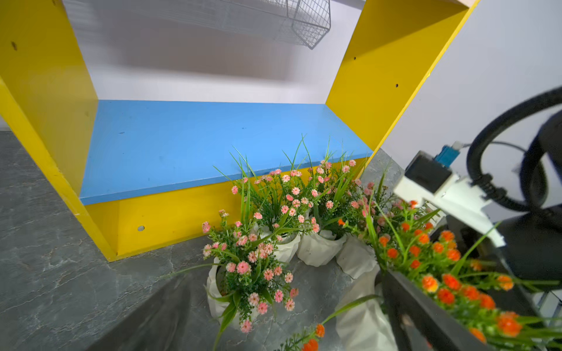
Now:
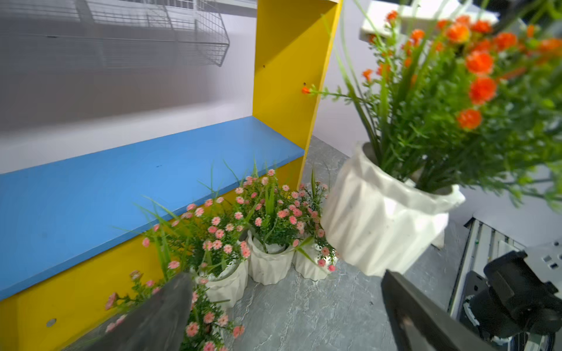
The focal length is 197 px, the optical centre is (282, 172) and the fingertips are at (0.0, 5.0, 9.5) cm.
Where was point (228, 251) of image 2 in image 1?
[301, 221]
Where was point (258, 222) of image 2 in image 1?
[329, 205]
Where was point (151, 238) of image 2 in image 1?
[239, 188]
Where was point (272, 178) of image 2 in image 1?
[351, 169]
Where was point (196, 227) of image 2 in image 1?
[273, 191]
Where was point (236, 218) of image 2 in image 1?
[312, 195]
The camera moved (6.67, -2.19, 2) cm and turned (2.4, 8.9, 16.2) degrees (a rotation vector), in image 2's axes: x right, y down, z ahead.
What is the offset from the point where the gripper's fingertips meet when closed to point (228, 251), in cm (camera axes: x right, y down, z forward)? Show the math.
Match in image 1: (301, 221)
Lens distortion: small
With the camera's turn undone = (301, 221) rotated by (-2.4, -8.9, -16.2) degrees = (285, 226)
Shift in x = 285 - 228 = 57 px
Pixels from centre = 285 - 282 = 3 px
Depth = (focal length × move right - pixels from centre × move ahead) / shift = (197 × 6.67 - 3 × 2) / 57 = (1313.99 - 6) / 57 = 1307.99 / 57 = 22.9 cm
Right of the camera ≈ -6.3 cm
Down from the camera ≈ 8.5 cm
From the fingertips = (right, down, depth) - fingertips = (-6.3, 8.5, 22.9) - (0.0, 5.0, 9.5) = (-6.3, 3.5, 13.4) cm
Is that point where the fingertips would close? no
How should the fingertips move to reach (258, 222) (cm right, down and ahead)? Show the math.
Match in image 1: (329, 205)
Lens distortion: small
With the camera's turn undone = (329, 205) rotated by (-2.4, -8.9, -16.2) degrees = (306, 202)
Shift in x = 306 - 258 = 48 px
Pixels from centre = 306 - 282 = 24 px
Depth = (focal length × move right - pixels from centre × move ahead) / shift = (197 × 6.67 - 24 × 2) / 48 = (1313.99 - 48) / 48 = 1265.99 / 48 = 26.4 cm
Right of the camera ≈ -3.2 cm
Down from the camera ≈ 6.2 cm
From the fingertips = (right, down, depth) - fingertips = (-3.2, 6.2, 26.4) - (0.0, 5.0, 9.5) = (-3.2, 1.2, 16.9) cm
Is that point where the fingertips would close? no
